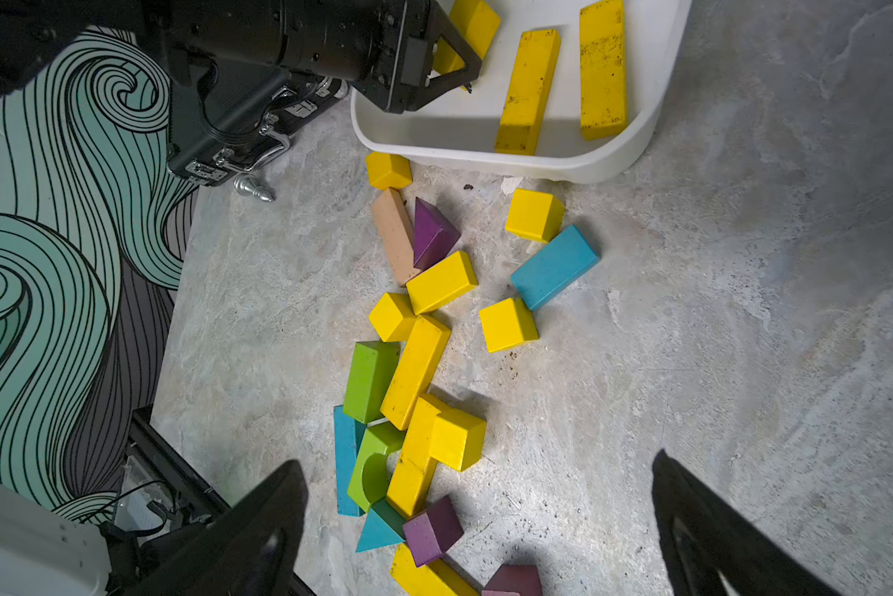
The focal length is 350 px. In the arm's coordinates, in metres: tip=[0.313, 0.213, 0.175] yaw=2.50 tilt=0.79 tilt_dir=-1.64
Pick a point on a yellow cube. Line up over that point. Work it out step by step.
Yellow cube: at (536, 210)
Where the gripper would land: (594, 398)
Error right in the picture ≈ -0.026 m
Error up in the picture ≈ 0.122 m
Picture right, in the arm's axes = (cos(yaw), sin(yaw)) = (cos(2.50), sin(2.50)) = (-0.801, 0.598)
Picture up, in the arm's axes = (-sin(yaw), cos(yaw)) = (-0.598, -0.801)
Move = error right × picture right + error up × picture up = -0.026 × (-0.801, 0.598) + 0.122 × (-0.598, -0.801) = (-0.052, -0.113) m
Goal = tip + move = (0.313, 0.213) + (-0.052, -0.113) = (0.261, 0.100) m
Length of the move = √((-0.052)² + (-0.113)²) = 0.124 m
Lined up to begin with (within 0.02 m)? 0.124 ≥ 0.02, so no
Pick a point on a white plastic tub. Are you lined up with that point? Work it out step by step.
White plastic tub: at (445, 135)
Where the gripper would land: (594, 398)
Error right in the picture ≈ -0.119 m
Error up in the picture ≈ 0.213 m
Picture right, in the arm's axes = (cos(yaw), sin(yaw)) = (cos(2.50), sin(2.50)) = (-0.801, 0.598)
Picture up, in the arm's axes = (-sin(yaw), cos(yaw)) = (-0.598, -0.801)
Move = error right × picture right + error up × picture up = -0.119 × (-0.801, 0.598) + 0.213 × (-0.598, -0.801) = (-0.032, -0.242) m
Goal = tip + move = (0.313, 0.213) + (-0.032, -0.242) = (0.281, -0.029) m
Length of the move = √((-0.032)² + (-0.242)²) = 0.244 m
Lined up (within 0.02 m)? 0.244 ≥ 0.02, so no
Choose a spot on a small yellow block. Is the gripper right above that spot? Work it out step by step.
Small yellow block: at (389, 172)
Where the gripper would land: (594, 398)
Error right in the picture ≈ -0.166 m
Error up in the picture ≈ 0.181 m
Picture right, in the arm's axes = (cos(yaw), sin(yaw)) = (cos(2.50), sin(2.50)) = (-0.801, 0.598)
Picture up, in the arm's axes = (-sin(yaw), cos(yaw)) = (-0.598, -0.801)
Move = error right × picture right + error up × picture up = -0.166 × (-0.801, 0.598) + 0.181 × (-0.598, -0.801) = (0.025, -0.244) m
Goal = tip + move = (0.313, 0.213) + (0.025, -0.244) = (0.338, -0.031) m
Length of the move = √(0.025² + (-0.244)²) = 0.245 m
Lined up (within 0.02 m)? 0.245 ≥ 0.02, so no
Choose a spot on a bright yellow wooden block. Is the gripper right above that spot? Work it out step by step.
Bright yellow wooden block: at (522, 115)
Where the gripper would land: (594, 398)
Error right in the picture ≈ -0.040 m
Error up in the picture ≈ 0.200 m
Picture right, in the arm's axes = (cos(yaw), sin(yaw)) = (cos(2.50), sin(2.50)) = (-0.801, 0.598)
Picture up, in the arm's axes = (-sin(yaw), cos(yaw)) = (-0.598, -0.801)
Move = error right × picture right + error up × picture up = -0.040 × (-0.801, 0.598) + 0.200 × (-0.598, -0.801) = (-0.088, -0.184) m
Goal = tip + move = (0.313, 0.213) + (-0.088, -0.184) = (0.225, 0.029) m
Length of the move = √((-0.088)² + (-0.184)²) = 0.204 m
Lined up (within 0.02 m)? 0.204 ≥ 0.02, so no
